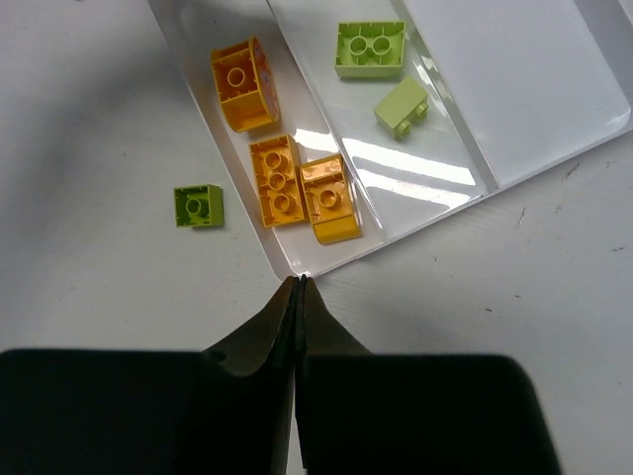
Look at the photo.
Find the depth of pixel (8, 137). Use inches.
14.7 inches

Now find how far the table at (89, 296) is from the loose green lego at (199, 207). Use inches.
5.7 inches

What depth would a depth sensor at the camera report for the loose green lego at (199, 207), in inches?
12.5 inches

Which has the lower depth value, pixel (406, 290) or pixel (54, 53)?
Pixel (406, 290)

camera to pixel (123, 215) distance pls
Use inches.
13.6 inches

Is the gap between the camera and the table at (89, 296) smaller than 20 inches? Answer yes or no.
Yes

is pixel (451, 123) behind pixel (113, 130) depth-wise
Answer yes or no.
No

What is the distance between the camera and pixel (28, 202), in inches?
14.6 inches

